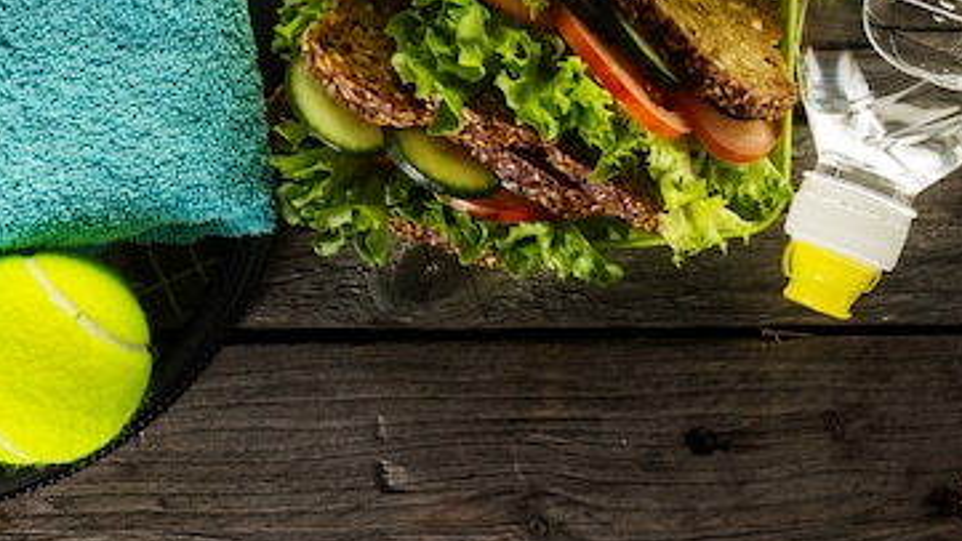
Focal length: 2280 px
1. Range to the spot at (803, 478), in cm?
80.3 centimeters.
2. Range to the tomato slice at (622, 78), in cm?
66.8 centimeters.
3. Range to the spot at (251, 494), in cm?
79.2 centimeters.
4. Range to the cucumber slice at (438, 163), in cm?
68.2 centimeters.
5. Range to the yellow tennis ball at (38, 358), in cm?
67.6 centimeters.
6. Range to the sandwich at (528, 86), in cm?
65.9 centimeters.
